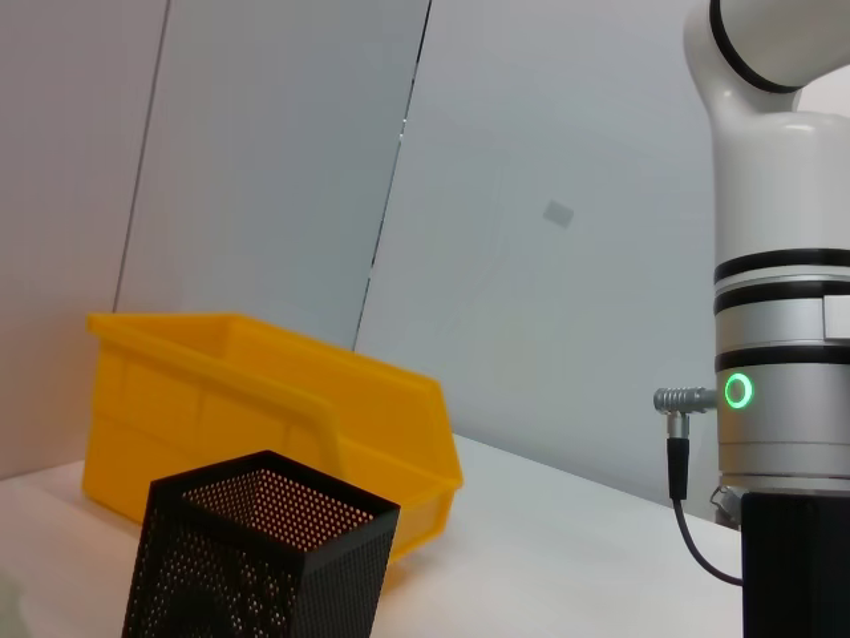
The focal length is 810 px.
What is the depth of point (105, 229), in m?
0.552
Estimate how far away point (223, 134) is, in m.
0.638
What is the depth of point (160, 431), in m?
0.490
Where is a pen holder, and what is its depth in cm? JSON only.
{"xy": [253, 557], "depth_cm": 28.5}
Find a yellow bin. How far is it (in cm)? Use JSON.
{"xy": [267, 414], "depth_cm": 45.1}
